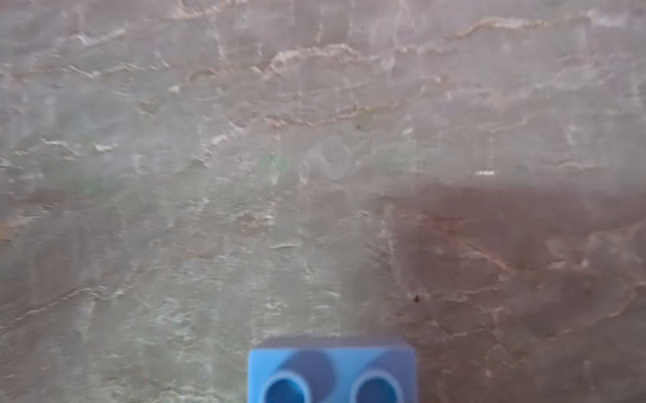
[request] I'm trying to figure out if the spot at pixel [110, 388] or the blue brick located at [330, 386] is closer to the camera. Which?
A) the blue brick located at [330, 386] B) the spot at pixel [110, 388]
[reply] A
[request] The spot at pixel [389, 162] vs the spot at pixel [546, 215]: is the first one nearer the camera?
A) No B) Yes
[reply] A
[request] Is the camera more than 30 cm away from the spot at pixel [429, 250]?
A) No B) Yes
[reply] A
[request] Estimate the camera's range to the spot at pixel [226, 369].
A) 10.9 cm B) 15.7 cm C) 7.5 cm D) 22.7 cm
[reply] B
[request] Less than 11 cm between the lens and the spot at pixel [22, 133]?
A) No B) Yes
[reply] A
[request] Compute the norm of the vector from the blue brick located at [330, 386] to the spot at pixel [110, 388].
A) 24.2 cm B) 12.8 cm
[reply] B
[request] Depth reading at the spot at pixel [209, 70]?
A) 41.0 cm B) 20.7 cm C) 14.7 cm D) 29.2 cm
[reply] B
